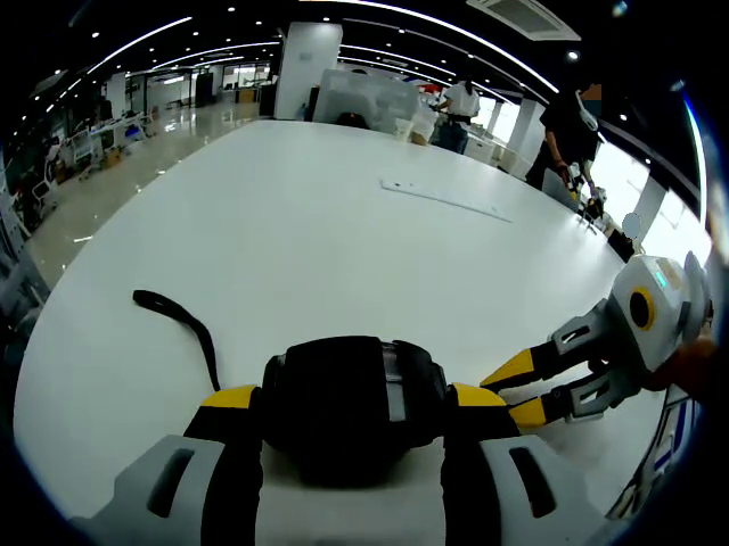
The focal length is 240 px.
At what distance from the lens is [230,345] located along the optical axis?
0.160 metres

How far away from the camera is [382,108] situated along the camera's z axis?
84.6 cm

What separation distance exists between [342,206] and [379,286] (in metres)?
0.154

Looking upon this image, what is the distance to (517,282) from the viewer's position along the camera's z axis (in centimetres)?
29.2

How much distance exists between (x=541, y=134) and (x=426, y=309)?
6423 mm

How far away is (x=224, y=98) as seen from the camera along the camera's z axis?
141.30 inches

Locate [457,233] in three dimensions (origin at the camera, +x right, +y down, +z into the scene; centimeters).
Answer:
(15.3, -6.8, 34.8)

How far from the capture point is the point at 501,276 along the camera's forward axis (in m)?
0.291

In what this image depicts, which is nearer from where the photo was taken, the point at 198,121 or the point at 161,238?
the point at 161,238

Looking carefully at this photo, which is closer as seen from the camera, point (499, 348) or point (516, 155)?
point (499, 348)

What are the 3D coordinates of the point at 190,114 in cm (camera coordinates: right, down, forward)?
(-340.8, -332.0, 310.5)

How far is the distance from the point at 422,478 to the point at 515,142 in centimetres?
648.1

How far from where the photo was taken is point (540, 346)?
145mm

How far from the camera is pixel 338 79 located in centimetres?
79.0

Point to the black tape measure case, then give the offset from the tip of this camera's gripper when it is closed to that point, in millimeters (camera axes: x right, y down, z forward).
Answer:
(354, 403), offset (-5, -16, -43)

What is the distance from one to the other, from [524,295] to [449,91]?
2.910 metres

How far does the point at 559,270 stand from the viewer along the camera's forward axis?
1.193 ft

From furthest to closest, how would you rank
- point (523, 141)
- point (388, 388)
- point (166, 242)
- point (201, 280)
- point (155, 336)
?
point (523, 141)
point (166, 242)
point (201, 280)
point (155, 336)
point (388, 388)
